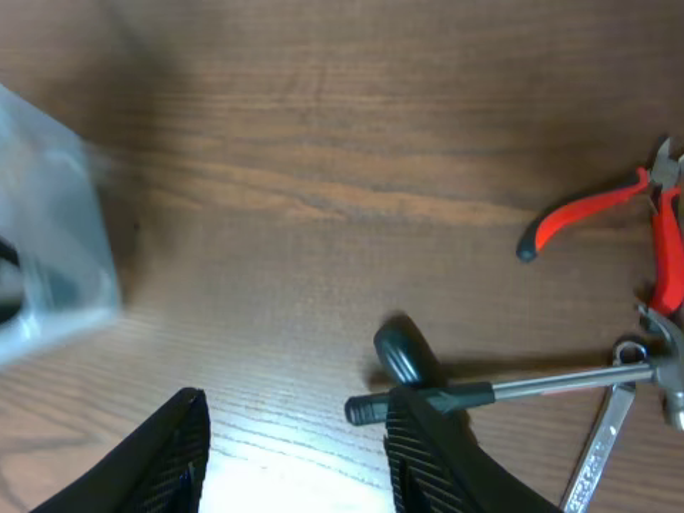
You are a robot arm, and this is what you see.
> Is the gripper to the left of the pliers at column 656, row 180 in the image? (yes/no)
yes
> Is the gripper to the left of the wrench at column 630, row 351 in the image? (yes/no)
yes
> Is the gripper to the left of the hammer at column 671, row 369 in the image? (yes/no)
yes
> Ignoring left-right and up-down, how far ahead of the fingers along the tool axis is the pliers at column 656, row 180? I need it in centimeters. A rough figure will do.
18
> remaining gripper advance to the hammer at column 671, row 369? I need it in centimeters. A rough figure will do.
12
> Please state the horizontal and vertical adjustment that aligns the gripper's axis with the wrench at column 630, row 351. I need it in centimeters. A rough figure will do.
right 19, down 8
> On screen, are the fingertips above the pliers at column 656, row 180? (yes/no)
no
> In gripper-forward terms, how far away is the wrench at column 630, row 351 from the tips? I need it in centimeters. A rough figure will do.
14
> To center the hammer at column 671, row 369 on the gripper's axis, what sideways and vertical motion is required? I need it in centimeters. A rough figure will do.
right 20, down 8
